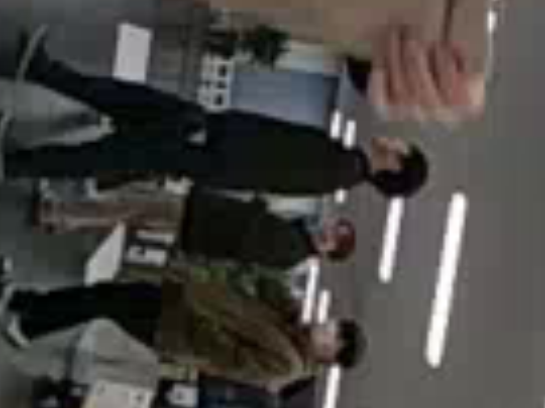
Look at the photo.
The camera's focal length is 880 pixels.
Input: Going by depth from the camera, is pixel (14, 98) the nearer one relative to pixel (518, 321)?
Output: Yes.
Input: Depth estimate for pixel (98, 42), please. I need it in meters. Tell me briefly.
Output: The distance between the lens and pixel (98, 42) is 5.83 m.
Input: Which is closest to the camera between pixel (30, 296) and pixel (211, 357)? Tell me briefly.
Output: Checking pixel (30, 296) against pixel (211, 357), the one with less depth is pixel (211, 357).
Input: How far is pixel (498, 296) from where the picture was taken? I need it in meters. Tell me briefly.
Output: In this image, the depth of pixel (498, 296) is roughly 5.56 m.
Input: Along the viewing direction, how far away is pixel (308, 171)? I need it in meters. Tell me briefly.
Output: Pixel (308, 171) lies at roughly 3.77 m from the camera.
